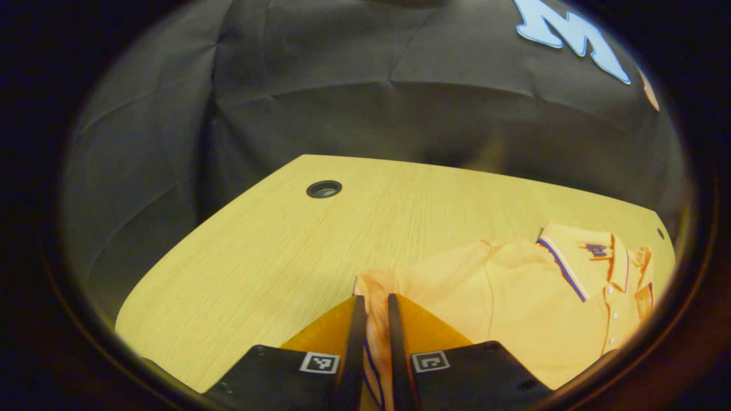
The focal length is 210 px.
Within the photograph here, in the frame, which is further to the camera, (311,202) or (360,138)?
(360,138)

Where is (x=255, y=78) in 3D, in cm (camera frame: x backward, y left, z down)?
(-46.3, 34.2, -43.5)

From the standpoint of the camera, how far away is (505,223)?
0.718 ft

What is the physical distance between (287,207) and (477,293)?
0.252m

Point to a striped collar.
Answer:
(579,256)

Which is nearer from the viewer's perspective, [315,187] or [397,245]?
[397,245]

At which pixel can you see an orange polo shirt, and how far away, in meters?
[519, 295], 0.132 meters

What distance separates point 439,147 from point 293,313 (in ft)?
1.400

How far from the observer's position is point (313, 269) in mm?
183

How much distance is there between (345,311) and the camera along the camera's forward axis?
0.113 meters

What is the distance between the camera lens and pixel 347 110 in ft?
1.451

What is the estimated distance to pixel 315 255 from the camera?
197 mm

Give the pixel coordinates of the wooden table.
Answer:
(269, 244)

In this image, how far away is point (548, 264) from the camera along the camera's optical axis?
0.149 meters

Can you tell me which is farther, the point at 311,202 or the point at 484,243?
the point at 311,202

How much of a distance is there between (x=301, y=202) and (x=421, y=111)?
0.318 metres

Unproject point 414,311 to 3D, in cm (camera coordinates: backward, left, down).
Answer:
(-11.1, -2.9, 7.4)

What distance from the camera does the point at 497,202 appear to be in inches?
10.18

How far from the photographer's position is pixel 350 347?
0.244 ft
